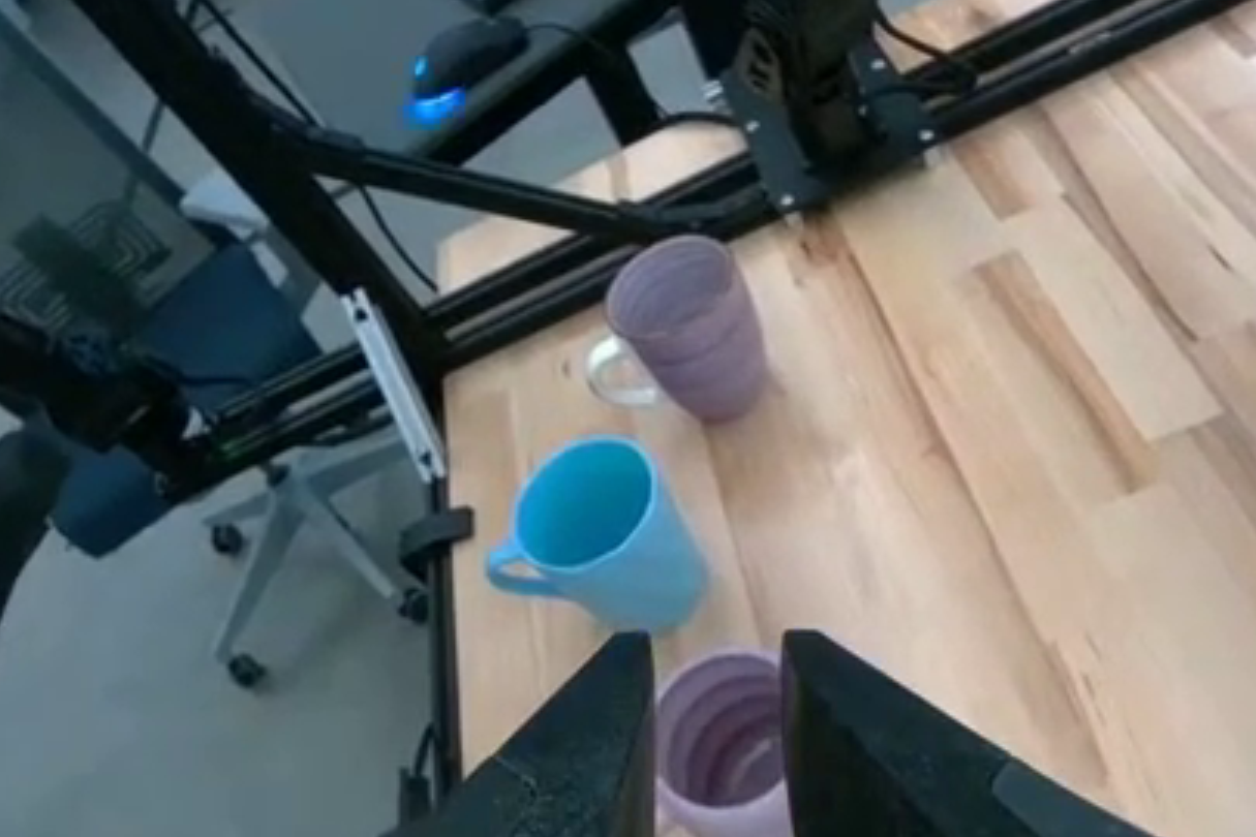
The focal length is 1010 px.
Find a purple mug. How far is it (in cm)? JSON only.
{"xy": [677, 302], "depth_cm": 63.6}
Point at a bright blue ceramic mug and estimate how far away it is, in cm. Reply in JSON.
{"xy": [649, 587], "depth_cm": 56.3}
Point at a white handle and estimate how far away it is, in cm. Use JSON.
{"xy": [621, 395], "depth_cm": 66.2}
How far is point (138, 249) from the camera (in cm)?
179.4
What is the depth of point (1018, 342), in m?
0.613
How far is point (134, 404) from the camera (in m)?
0.836
